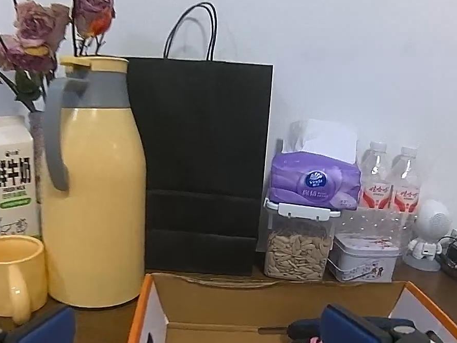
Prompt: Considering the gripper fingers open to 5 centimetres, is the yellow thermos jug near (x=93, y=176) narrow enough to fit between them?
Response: no

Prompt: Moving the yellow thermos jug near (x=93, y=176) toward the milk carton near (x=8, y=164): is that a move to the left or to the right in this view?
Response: left

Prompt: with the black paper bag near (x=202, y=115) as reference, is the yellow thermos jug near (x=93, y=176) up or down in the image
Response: down

